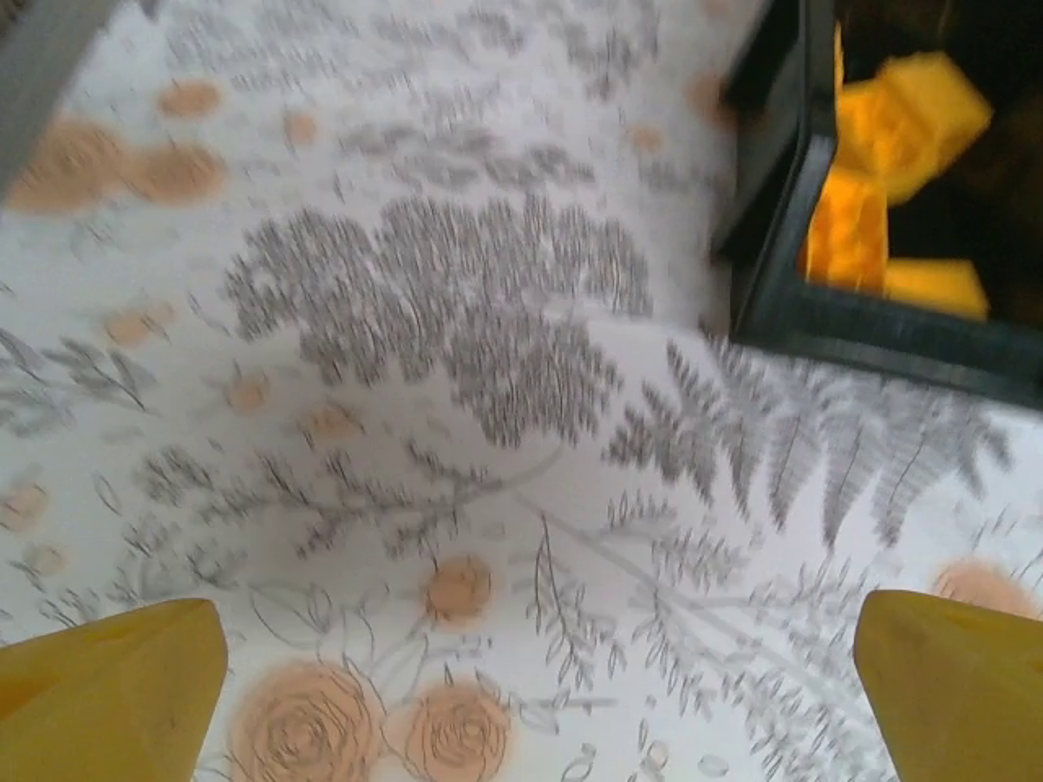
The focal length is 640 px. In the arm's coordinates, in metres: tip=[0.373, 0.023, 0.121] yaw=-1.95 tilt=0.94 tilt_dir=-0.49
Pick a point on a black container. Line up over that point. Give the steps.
Black container: at (980, 212)
Going straight down, the gripper lands at: (488, 672)
Offset right in the image ≈ 0.206 m
Offset up in the image ≈ 0.179 m
Image right, in the arm's axes = (cos(yaw), sin(yaw)) = (cos(-1.95), sin(-1.95)) = (-0.370, -0.929)
Image up, in the arm's axes = (-sin(yaw), cos(yaw)) = (0.929, -0.370)
Move = offset right × image right + offset up × image up = 0.206 × (-0.370, -0.929) + 0.179 × (0.929, -0.370) = (0.090, -0.258) m
Goal = tip + move = (0.373, 0.023) + (0.090, -0.258) = (0.463, -0.235) m
Length of the move = √(0.090² + (-0.258)²) = 0.273 m
Lined up before the move (within 0.02 m)? 0.273 ≥ 0.02, so no
